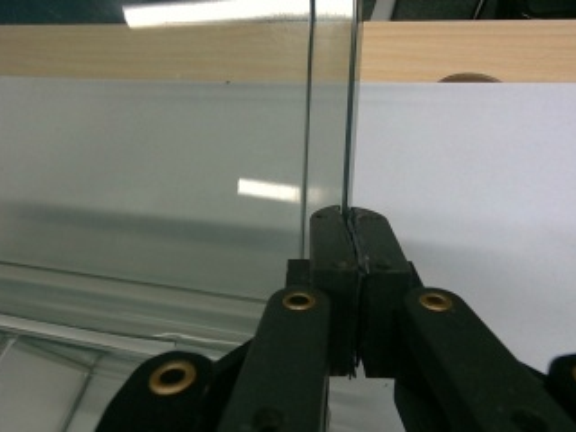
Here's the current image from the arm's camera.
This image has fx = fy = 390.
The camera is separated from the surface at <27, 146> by 25 centimeters.
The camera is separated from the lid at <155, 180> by 21 centimeters.
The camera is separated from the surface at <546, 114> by 18 centimeters.
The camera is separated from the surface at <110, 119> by 25 centimeters.
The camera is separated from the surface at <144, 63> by 30 centimeters.
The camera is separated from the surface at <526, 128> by 18 centimeters.
